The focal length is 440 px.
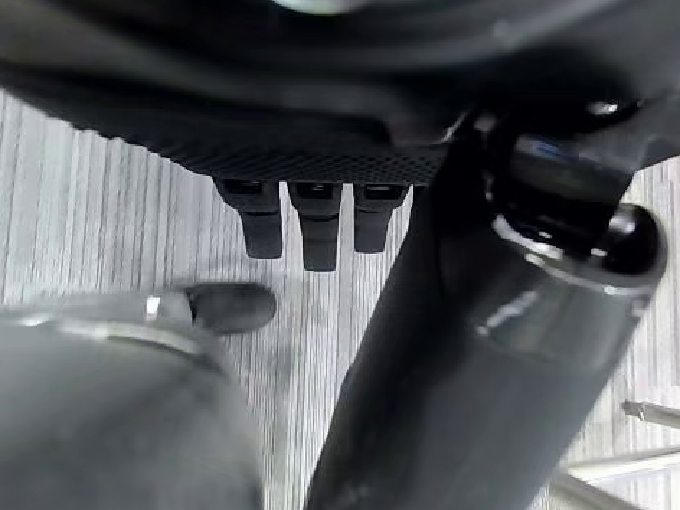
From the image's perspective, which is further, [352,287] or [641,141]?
[352,287]

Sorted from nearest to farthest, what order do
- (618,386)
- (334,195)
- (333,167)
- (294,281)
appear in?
(333,167)
(334,195)
(294,281)
(618,386)

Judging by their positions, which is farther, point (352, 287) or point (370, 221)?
point (352, 287)

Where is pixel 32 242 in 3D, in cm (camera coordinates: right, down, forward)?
(-36.0, -1.4, 54.2)

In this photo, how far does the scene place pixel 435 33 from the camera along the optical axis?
0.057m

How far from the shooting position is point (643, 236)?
66mm

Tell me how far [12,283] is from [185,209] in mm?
207

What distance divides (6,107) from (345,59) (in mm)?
640

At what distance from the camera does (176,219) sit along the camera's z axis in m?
0.582

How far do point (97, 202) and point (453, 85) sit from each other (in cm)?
58.9

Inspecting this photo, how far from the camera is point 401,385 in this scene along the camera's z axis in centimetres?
8.5

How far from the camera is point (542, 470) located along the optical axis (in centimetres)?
7.3

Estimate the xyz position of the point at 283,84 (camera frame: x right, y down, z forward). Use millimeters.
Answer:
(-8, -25, 66)

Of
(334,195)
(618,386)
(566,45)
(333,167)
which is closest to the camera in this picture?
(566,45)

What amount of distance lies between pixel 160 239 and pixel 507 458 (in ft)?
1.865

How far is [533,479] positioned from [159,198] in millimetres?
581

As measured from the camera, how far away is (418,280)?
0.263ft

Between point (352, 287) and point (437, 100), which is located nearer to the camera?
point (437, 100)

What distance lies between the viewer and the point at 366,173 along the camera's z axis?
0.343ft

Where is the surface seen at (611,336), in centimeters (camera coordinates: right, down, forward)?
(4.2, 1.3, 6.5)

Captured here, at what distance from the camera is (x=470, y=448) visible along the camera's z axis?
0.240 ft

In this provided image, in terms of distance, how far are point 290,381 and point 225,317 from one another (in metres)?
0.127

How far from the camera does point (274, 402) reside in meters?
0.595
